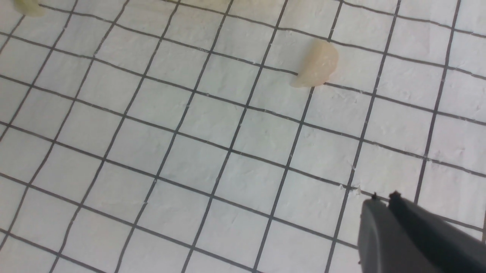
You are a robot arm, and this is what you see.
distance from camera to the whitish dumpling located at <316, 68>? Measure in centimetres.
About 29cm.
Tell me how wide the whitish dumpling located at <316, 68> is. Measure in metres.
About 0.03m.
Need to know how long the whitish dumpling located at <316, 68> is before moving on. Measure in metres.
About 0.04m.
